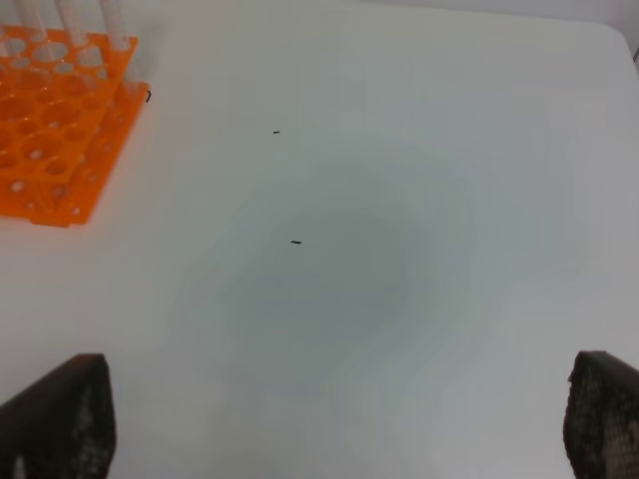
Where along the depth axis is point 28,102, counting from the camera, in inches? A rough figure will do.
19in, roughly.

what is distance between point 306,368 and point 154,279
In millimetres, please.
Estimated: 132mm.

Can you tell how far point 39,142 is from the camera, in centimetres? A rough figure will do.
It's roughly 45cm from the lens.

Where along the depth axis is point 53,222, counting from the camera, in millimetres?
Depth: 462mm.

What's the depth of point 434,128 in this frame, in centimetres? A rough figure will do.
I'd estimate 55cm.

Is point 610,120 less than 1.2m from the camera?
yes

